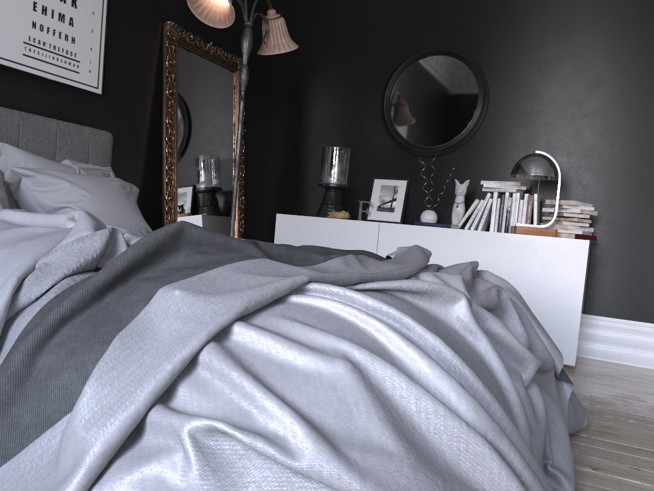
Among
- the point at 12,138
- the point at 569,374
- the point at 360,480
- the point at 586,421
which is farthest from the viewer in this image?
the point at 569,374

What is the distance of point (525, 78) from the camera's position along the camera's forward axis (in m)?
4.49

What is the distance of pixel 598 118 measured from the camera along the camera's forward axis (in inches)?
168

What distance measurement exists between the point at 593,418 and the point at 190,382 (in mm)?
2452

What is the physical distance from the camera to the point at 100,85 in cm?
360

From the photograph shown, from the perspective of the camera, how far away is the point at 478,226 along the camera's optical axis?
14.5 ft

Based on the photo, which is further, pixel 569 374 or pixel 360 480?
pixel 569 374

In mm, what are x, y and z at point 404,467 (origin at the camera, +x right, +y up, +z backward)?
(125, -341, -916)

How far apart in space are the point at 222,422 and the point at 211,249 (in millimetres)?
704

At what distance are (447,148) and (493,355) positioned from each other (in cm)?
335

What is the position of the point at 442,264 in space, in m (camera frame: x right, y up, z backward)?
(0.84, -0.05, -4.14)

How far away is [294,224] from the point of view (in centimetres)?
468

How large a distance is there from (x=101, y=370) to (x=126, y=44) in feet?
11.1

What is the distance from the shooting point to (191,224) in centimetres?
148

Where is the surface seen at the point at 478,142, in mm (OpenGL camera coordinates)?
(1246, 935, -4652)

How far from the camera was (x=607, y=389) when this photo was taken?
11.2 ft

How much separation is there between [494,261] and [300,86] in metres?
2.59

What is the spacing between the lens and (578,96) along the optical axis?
4.32 meters

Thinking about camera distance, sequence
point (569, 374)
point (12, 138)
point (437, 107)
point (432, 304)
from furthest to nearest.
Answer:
point (437, 107)
point (569, 374)
point (12, 138)
point (432, 304)

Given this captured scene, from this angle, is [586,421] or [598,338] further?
[598,338]

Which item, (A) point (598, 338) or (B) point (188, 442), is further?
(A) point (598, 338)

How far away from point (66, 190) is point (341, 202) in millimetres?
2837

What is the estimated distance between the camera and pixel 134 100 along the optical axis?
3926 millimetres
